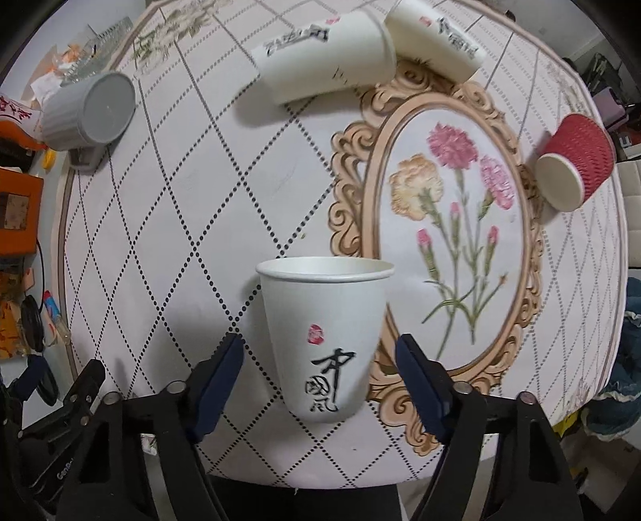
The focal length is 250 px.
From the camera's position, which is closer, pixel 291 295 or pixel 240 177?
pixel 291 295

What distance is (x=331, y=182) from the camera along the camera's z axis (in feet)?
0.55

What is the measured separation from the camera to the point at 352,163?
0.17m

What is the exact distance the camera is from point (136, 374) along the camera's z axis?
0.565 feet

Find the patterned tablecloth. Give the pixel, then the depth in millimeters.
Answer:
(224, 188), 166 millimeters

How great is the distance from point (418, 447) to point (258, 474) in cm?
15.6

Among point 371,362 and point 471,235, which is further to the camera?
point 471,235

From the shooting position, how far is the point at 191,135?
16.4 cm

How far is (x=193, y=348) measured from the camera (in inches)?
6.73

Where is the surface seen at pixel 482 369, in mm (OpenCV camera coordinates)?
(146, 87, 172)

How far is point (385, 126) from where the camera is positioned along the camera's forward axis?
16.4 centimetres

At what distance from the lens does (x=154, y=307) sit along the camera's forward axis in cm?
17.0

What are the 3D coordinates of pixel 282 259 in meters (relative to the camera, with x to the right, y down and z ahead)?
(-0.025, -0.009, 0.166)

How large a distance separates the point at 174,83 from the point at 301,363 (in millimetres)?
275

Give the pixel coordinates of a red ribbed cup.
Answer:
[576, 161]

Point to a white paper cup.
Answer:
(325, 341)

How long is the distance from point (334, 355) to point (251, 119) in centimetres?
17.8

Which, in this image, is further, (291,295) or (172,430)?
(291,295)

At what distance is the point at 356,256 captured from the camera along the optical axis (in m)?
0.17

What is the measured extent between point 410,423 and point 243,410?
14.1cm
